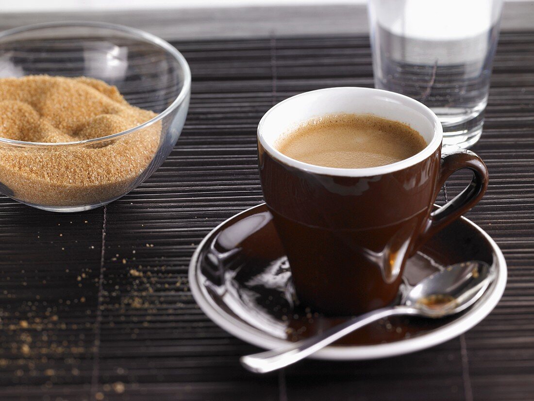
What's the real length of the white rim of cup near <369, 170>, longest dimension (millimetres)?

70 millimetres

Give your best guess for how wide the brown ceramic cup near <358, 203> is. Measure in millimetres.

74 millimetres

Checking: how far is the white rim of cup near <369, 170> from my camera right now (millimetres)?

370 millimetres

